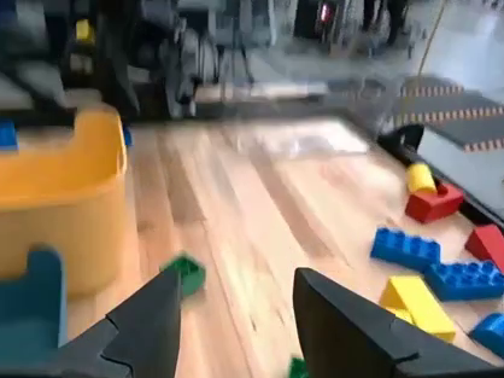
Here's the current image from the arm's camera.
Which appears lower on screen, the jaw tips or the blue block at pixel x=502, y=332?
The blue block at pixel x=502, y=332
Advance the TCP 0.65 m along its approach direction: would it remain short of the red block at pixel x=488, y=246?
No
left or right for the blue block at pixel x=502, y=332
Right
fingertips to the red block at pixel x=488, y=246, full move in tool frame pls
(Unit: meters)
0.295 m right, then 0.115 m down, then 0.276 m forward
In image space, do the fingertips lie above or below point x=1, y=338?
Above
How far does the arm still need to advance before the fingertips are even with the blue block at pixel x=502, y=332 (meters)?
~0.168 m
